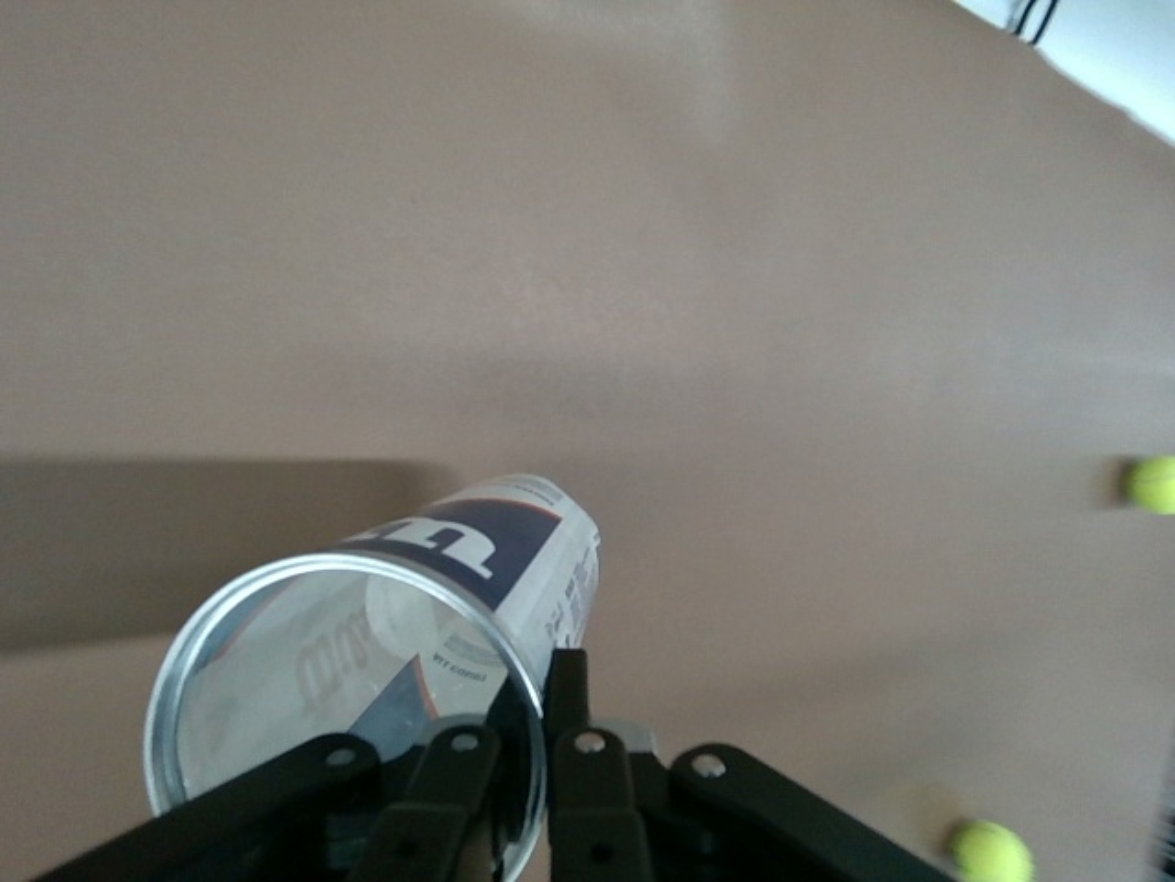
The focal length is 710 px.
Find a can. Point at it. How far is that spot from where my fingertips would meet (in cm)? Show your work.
Where the fingertips would meet: at (548, 718), depth ≈ 16.4 cm
Can: at (393, 633), depth ≈ 21.6 cm
Ahead = object depth − fingertip depth = 21.6 − 16.4 = 5.2 cm
Right of the fingertips ≈ -5.0 cm
Down from the fingertips ≈ -0.6 cm
Distance = √(ahead² + right² + down²) = √(5.2² + (-5.0)² + (-0.6)²) = 7.2 cm
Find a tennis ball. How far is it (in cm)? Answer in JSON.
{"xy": [988, 853], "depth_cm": 70.0}
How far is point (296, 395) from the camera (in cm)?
32.5
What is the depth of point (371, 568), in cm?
13.9
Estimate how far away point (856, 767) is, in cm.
61.2
